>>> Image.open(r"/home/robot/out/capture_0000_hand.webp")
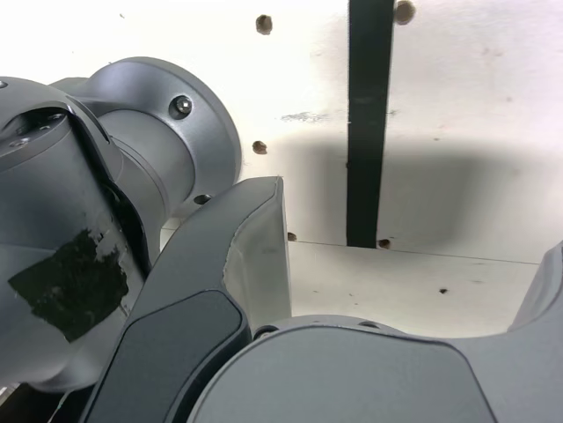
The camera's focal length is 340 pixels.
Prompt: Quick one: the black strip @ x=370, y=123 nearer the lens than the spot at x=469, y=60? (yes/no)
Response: no

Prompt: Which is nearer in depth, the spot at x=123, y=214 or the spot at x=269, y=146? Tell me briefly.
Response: Looks like the spot at x=123, y=214.

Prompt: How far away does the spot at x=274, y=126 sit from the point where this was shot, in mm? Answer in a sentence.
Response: I'd estimate 198 mm.

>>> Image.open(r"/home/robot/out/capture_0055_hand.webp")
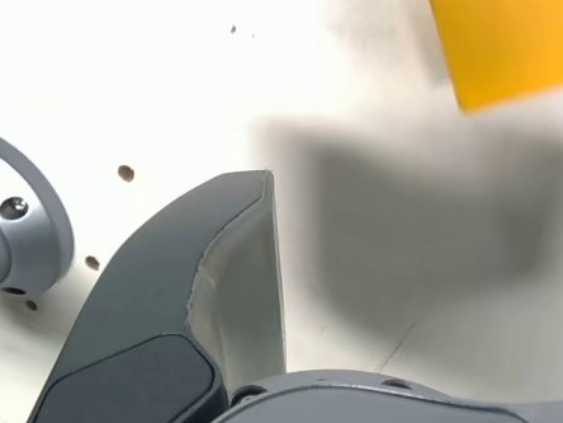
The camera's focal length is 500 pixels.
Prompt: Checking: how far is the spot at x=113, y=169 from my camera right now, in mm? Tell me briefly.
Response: Estimated at 234 mm.

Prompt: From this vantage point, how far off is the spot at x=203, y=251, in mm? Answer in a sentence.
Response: The camera is 90 mm from the spot at x=203, y=251.

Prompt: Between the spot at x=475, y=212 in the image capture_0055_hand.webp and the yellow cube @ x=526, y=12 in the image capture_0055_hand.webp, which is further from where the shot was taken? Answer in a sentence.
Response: The spot at x=475, y=212 in the image capture_0055_hand.webp is deeper.

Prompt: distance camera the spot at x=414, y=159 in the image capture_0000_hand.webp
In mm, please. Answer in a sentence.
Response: It's about 191 mm away.

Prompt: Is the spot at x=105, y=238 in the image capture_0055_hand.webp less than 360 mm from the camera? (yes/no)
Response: yes

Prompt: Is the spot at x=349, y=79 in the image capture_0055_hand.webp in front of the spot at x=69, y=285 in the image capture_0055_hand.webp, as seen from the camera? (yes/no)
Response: yes

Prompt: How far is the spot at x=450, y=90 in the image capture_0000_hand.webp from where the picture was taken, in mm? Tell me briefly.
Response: Maybe 165 mm.

